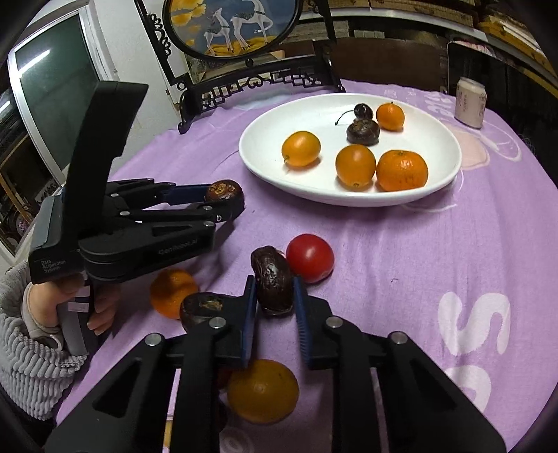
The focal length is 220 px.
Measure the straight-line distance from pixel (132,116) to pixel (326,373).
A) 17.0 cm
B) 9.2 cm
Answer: A) 17.0 cm
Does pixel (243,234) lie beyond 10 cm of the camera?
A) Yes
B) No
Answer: A) Yes
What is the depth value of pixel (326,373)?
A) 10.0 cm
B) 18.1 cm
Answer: A) 10.0 cm
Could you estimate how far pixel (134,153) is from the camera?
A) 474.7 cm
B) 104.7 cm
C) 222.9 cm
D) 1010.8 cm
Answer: B) 104.7 cm
